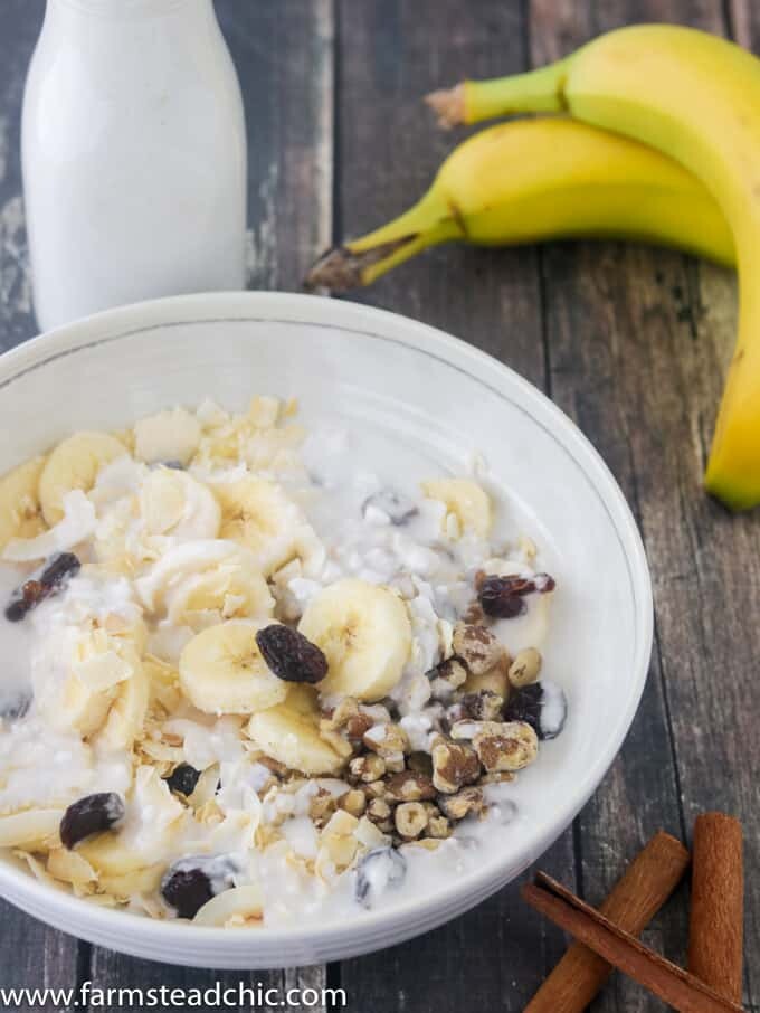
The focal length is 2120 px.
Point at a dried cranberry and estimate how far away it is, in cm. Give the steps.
Location: (511, 594)
Edges: (480, 602), (553, 580)
Size in pixels = sqrt((553 - 480)^2 + (602 - 580)^2) = 76 px
True size ≈ 2.0 cm
Depth = focal length * true size / size in pixels = 2120 * 2.0 / 76 = 55.8 cm
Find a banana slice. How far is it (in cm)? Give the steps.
Location: (359, 637)
Edges: (340, 580), (379, 699)
Size in pixels = sqrt((379 - 340)^2 + (699 - 580)^2) = 125 px
True size ≈ 3.1 cm
Depth = focal length * true size / size in pixels = 2120 * 3.1 / 125 = 52.6 cm
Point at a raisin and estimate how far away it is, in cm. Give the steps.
Location: (197, 881)
Edges: (164, 899), (235, 861)
Size in pixels = sqrt((235 - 164)^2 + (899 - 861)^2) = 81 px
True size ≈ 1.8 cm
Depth = focal length * true size / size in pixels = 2120 * 1.8 / 81 = 47.1 cm
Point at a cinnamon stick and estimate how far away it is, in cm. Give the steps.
Location: (718, 905)
Edges: (715, 813), (722, 994)
Size in pixels = sqrt((722 - 715)^2 + (994 - 813)^2) = 181 px
True size ≈ 4.4 cm
Depth = focal length * true size / size in pixels = 2120 * 4.4 / 181 = 51.5 cm
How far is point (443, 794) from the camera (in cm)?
50.2
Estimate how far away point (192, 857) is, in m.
0.489
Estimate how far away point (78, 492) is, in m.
0.556
